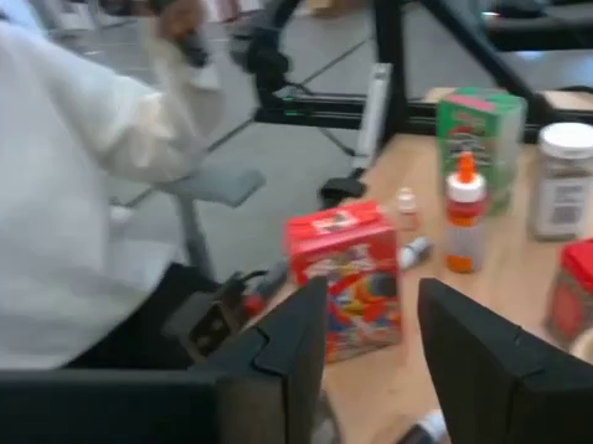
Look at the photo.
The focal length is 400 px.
For the fingertips to be even with the red packet at 343,277, the arm must advance 153 millimetres.
The TCP must translate sideways to align with the red packet at 343,277, by 11 millimetres to the left.
